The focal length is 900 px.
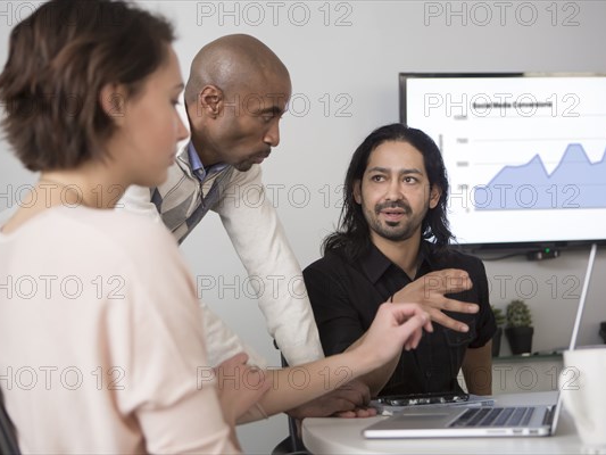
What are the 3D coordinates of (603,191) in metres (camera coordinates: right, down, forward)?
(1.15, -0.14, 3.45)

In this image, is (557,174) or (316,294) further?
(557,174)

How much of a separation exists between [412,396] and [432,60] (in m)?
1.96

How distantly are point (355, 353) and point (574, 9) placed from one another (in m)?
2.56

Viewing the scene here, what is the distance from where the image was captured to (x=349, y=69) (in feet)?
10.9

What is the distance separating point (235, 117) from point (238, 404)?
0.98 meters

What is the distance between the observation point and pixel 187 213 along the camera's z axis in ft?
7.03

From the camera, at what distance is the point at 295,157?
3.31 meters

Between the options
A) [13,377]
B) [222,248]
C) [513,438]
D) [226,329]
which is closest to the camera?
[13,377]

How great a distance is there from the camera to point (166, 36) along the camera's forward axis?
1033 mm

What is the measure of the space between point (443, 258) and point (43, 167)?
5.71 feet

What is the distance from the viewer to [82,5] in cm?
101

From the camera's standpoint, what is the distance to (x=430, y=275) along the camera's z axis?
5.85 ft

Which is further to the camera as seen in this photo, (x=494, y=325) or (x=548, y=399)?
(x=494, y=325)

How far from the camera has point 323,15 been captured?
332 centimetres

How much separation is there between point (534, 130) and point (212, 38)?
126 centimetres

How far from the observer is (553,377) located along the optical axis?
3.30 meters

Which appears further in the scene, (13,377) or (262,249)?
(262,249)

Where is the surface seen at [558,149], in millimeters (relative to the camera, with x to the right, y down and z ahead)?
(973, -296, 3412)

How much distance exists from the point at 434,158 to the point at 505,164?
729 mm

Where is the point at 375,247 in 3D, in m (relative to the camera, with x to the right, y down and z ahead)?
(0.20, 0.06, 2.52)

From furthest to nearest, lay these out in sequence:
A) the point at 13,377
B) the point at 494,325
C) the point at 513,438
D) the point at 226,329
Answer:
the point at 494,325 → the point at 226,329 → the point at 513,438 → the point at 13,377

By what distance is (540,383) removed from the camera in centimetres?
331
